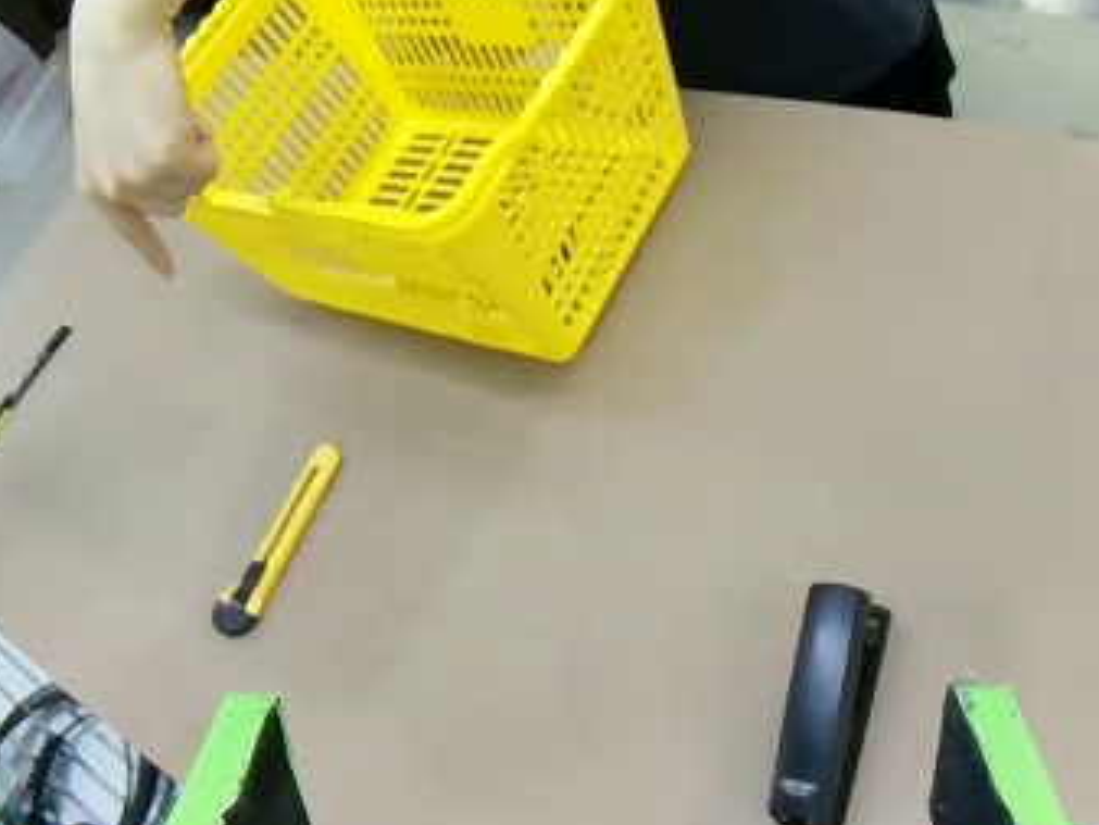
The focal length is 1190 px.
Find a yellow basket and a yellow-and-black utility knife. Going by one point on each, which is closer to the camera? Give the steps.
Yellow basket: pixel (441, 135), depth ≈ 93.3 cm
Yellow-and-black utility knife: pixel (275, 536), depth ≈ 76.4 cm
Compare the depths: 76.4 < 93.3
Closer: yellow-and-black utility knife
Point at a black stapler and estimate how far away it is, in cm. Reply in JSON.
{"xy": [823, 709], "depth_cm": 52.4}
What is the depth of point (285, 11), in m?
0.861
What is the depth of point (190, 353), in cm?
92.4
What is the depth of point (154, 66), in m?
0.588
